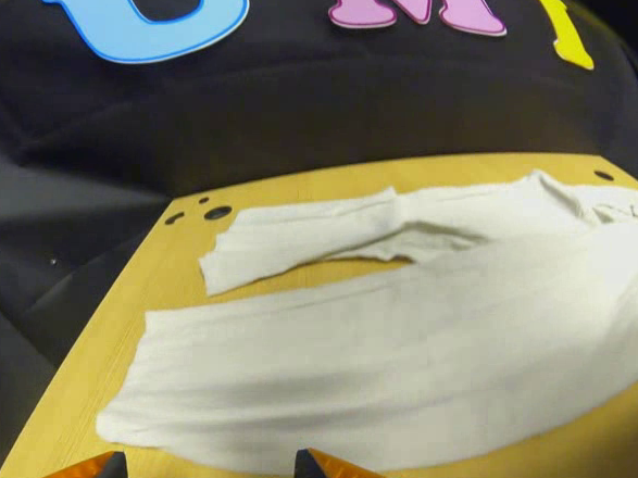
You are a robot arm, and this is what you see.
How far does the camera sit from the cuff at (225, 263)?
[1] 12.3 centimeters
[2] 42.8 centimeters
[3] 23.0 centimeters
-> 2
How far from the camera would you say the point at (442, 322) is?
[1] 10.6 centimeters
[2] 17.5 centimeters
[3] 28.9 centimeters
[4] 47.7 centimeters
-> 3
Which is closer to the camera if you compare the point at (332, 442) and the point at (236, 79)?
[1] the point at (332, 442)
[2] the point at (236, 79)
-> 1
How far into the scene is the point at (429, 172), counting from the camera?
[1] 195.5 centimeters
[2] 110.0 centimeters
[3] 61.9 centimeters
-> 3
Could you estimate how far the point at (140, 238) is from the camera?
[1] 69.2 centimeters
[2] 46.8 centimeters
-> 1
